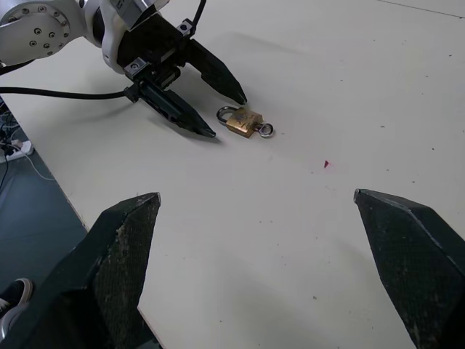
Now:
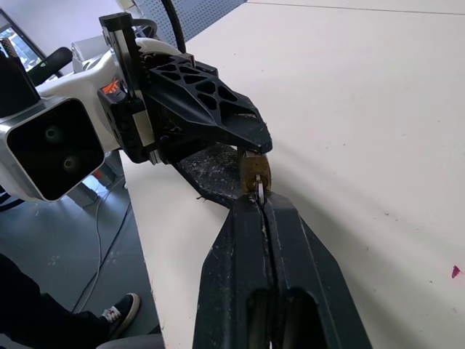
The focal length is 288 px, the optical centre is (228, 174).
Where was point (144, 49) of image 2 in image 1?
out of view
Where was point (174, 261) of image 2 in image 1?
[100, 198]
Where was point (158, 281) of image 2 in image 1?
[85, 217]
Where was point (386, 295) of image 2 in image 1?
[282, 188]
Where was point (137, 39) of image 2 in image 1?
out of view
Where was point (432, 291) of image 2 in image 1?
[310, 180]
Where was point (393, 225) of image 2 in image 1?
[284, 142]
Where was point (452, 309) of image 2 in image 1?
[321, 188]
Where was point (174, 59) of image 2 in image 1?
out of view
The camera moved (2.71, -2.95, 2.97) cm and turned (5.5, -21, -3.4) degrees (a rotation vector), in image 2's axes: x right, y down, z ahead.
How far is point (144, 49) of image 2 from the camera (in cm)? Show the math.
Same point in image 1: out of view, so can't triangulate
Depth by eye ~ 14.3 cm
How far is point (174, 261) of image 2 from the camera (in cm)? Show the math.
Same point in image 1: (100, 198)
Lens distortion: small
Corrected for the turn = (100, 198) rotated by (-5.5, 21, 3.4) degrees = (211, 219)
Parallax in y = 219 - 261 = -42 px
Pixels from centre = 219 - 174 = 45 px
Depth = (focal length * move down - pixels from centre * move ahead) / parallax = (288 * (-2.95) - 45 * 2.97) / (-42) = (-849.6 - 133.65) / (-42) = -983.25 / (-42) = 23.4 cm
